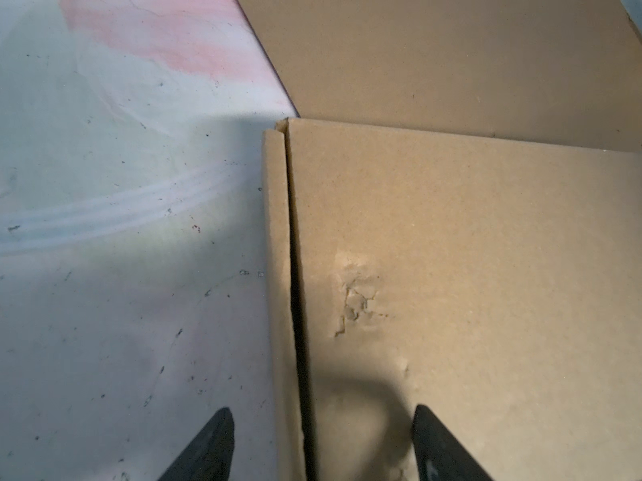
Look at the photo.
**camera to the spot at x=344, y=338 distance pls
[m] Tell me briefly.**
0.096 metres.

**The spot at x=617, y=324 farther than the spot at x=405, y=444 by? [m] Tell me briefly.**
0.045 metres.

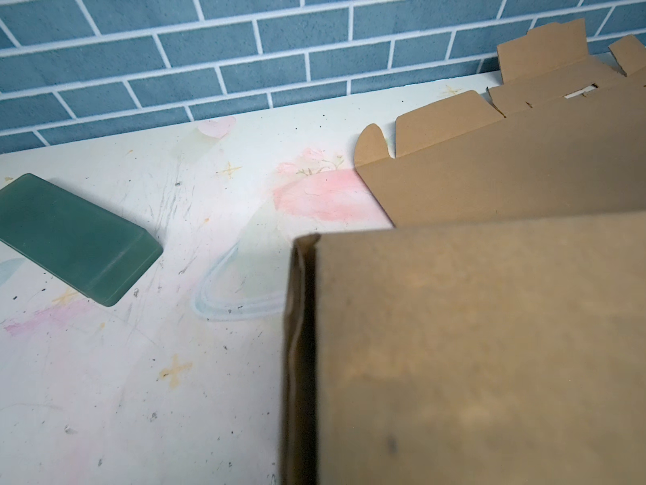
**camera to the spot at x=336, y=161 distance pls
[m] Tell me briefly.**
0.335 metres.

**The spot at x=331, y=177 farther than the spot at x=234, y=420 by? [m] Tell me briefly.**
0.140 metres.

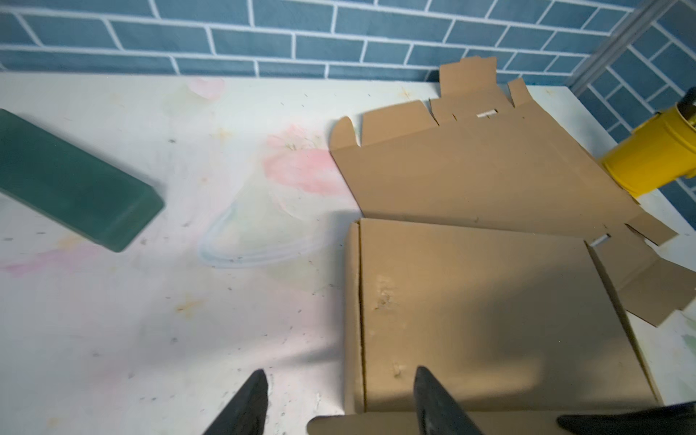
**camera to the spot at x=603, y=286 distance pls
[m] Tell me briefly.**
0.263 metres.

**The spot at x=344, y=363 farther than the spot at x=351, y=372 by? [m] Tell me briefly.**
0.043 metres.

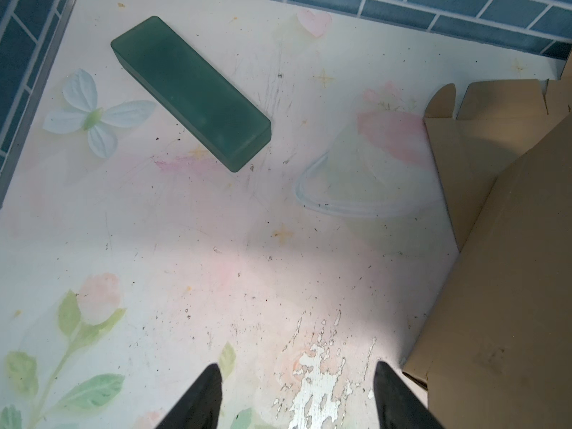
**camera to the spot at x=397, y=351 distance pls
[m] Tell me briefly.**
0.248 metres.

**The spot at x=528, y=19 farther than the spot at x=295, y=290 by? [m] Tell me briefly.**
0.144 metres.

